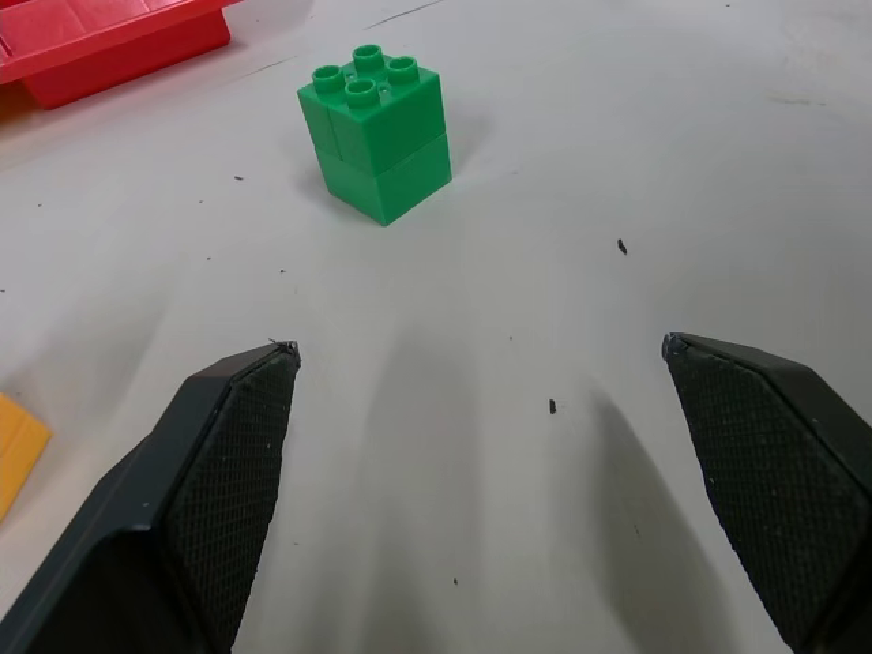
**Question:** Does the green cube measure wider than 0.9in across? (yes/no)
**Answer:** Yes.

